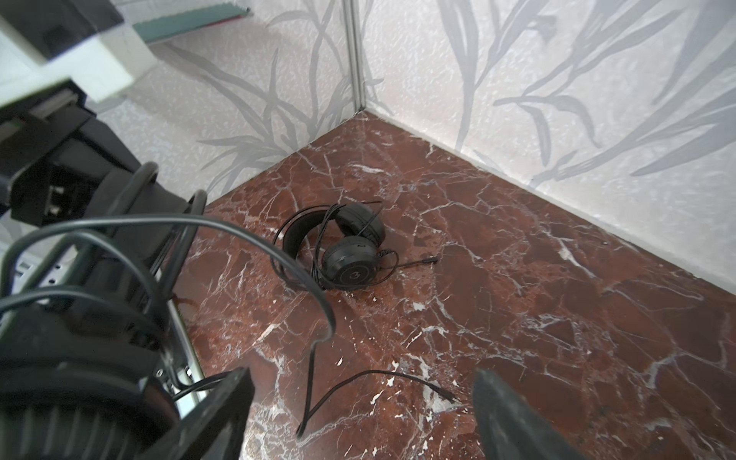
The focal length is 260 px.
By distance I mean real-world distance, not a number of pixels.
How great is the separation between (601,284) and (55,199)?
2.218 ft

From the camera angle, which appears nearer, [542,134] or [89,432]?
[89,432]

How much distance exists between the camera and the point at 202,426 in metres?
0.067

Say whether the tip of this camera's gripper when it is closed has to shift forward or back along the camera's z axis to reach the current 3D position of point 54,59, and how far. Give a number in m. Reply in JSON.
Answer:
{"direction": "forward", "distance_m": 0.025}

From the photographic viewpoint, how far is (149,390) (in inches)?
3.55

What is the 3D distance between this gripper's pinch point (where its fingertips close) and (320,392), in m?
0.356

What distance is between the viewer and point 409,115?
0.788 metres

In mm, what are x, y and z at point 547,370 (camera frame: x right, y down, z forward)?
(278, 191, 380)

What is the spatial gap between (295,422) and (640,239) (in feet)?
2.235

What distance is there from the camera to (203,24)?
46.7 centimetres

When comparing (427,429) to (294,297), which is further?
(294,297)

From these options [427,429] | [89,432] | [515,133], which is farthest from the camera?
[515,133]

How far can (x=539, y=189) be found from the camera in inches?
23.57

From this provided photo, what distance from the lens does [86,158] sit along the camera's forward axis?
159 millimetres

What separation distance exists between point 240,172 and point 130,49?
0.689 m

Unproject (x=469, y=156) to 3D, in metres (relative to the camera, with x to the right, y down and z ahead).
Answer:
(0.294, -0.185, 0.684)

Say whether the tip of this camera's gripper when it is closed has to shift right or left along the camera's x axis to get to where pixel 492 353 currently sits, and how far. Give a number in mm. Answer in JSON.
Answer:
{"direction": "right", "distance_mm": 208}

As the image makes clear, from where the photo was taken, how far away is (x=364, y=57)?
79.9 centimetres

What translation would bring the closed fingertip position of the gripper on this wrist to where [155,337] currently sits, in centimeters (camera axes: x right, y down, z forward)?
(-7.7, -1.2, 0.6)

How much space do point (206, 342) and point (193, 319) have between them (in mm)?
59

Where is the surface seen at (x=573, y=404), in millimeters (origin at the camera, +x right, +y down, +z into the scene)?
(296, 221, 355)

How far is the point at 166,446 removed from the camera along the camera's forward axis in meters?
0.061

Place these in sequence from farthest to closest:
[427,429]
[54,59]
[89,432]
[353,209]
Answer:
1. [353,209]
2. [427,429]
3. [54,59]
4. [89,432]

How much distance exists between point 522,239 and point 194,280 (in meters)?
0.673

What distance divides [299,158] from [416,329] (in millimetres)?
542

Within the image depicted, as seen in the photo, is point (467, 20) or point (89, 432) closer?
point (89, 432)

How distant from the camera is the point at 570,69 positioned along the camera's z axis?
1.486 feet
